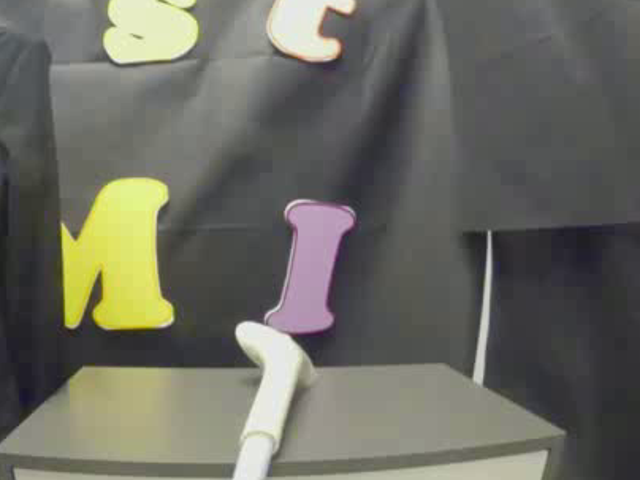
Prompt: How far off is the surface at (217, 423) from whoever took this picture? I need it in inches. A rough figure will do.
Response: Approx. 19 in.

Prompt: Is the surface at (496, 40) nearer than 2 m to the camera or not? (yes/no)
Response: Yes.

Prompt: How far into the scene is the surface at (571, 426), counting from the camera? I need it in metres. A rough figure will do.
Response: Approx. 0.81 m.

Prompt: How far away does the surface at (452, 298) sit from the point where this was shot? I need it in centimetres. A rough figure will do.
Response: Approx. 109 cm.

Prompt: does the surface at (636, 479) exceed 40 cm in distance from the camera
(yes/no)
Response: Yes.

